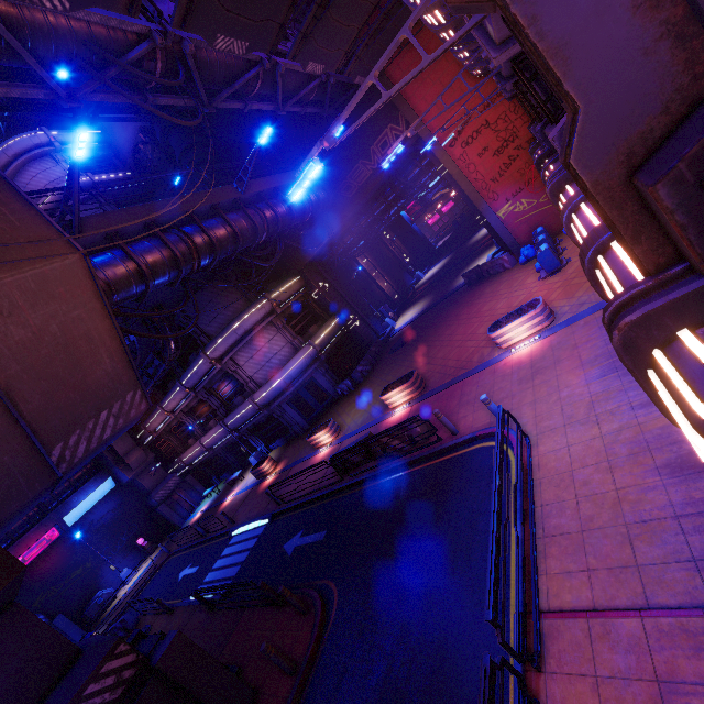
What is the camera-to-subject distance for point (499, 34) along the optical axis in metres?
4.75

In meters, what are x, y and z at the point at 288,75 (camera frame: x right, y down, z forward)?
(-2.81, -12.29, 15.63)

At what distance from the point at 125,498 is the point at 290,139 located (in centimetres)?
3528

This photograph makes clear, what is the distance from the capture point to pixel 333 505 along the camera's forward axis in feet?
47.1

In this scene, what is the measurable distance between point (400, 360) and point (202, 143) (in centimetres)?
2112

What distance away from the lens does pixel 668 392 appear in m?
1.74

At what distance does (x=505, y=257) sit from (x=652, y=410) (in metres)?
15.4

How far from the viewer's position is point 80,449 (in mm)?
9328

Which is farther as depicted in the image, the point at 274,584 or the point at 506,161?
the point at 506,161

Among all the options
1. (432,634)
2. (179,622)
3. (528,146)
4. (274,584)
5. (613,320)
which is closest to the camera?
(613,320)

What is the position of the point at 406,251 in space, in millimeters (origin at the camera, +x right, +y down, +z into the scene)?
(7048, -13028, 45562)

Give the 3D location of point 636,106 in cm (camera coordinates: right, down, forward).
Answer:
(134, -115, 165)

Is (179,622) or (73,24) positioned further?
(179,622)

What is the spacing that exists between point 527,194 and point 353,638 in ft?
67.9

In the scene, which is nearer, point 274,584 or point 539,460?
point 539,460

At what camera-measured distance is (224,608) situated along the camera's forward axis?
13.7 metres

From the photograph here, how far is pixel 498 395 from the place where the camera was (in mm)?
11469

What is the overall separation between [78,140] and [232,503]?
2370 cm

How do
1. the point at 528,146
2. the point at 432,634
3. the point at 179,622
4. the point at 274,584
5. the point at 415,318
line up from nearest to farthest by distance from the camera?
the point at 432,634
the point at 274,584
the point at 179,622
the point at 528,146
the point at 415,318

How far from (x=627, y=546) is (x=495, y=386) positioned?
6732mm

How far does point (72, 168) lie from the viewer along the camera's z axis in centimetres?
898

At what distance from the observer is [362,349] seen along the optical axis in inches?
1211

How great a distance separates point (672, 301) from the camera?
1.73 meters
